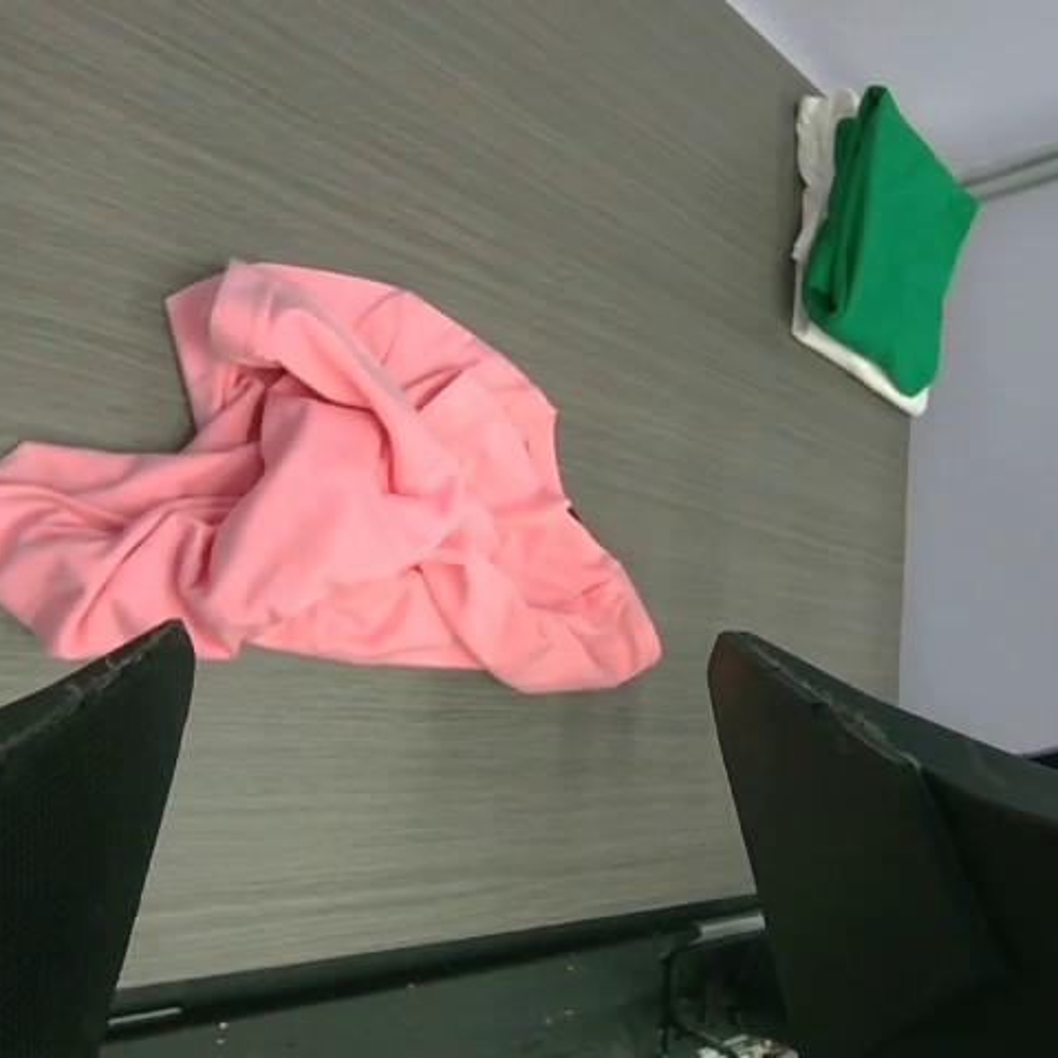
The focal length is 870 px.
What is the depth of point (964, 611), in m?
0.856
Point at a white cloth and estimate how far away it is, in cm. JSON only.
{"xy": [821, 111], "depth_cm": 73.2}
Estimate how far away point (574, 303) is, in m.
0.561
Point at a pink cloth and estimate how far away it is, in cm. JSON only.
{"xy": [360, 505], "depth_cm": 37.5}
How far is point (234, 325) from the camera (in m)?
0.367
